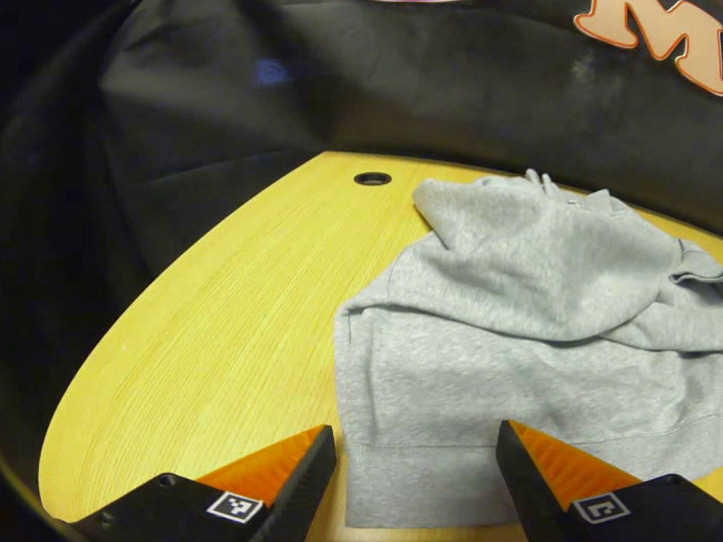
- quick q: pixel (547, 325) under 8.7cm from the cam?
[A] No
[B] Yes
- [A] No
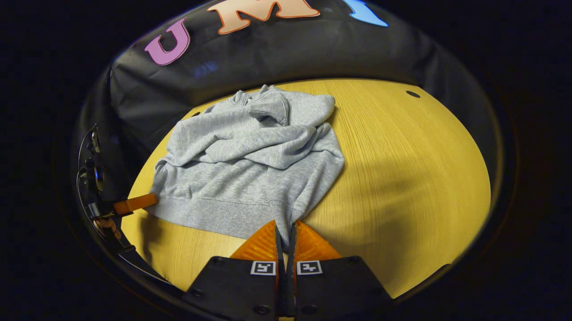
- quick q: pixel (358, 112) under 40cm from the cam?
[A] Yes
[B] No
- [A] Yes
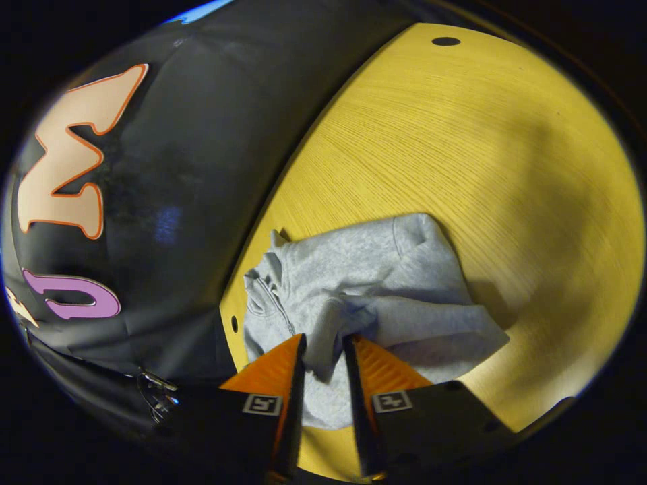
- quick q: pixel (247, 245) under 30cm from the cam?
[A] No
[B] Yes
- [A] No
